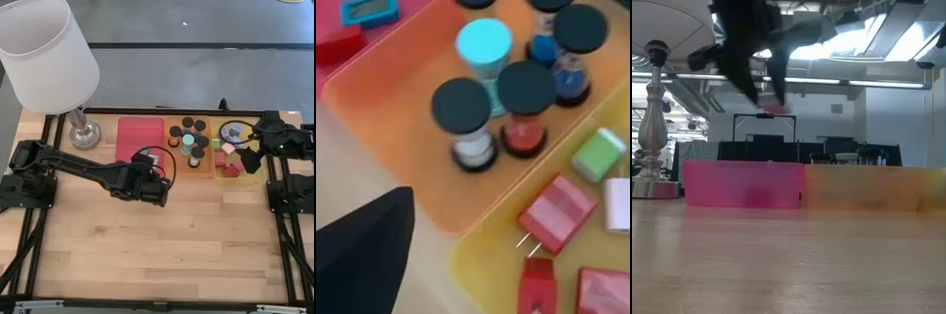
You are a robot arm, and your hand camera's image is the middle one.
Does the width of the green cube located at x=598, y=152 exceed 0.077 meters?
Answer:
No
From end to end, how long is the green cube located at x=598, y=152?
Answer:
0.046 meters
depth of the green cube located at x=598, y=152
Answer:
0.353 meters
